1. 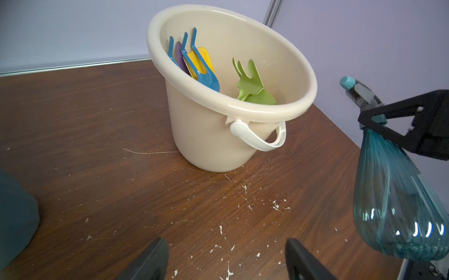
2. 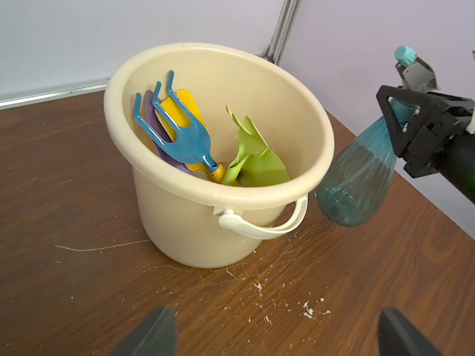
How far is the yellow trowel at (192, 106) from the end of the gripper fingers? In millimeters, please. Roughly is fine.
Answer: 282 mm, roughly.
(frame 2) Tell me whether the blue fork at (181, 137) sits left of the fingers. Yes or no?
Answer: Yes
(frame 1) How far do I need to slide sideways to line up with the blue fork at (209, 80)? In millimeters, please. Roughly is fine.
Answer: Maybe 25 mm to the left.
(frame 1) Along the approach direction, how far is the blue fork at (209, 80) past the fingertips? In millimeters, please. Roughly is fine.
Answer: 218 mm from the fingertips.
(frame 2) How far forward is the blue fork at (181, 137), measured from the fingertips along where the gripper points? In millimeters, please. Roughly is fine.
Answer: Estimated 225 mm.
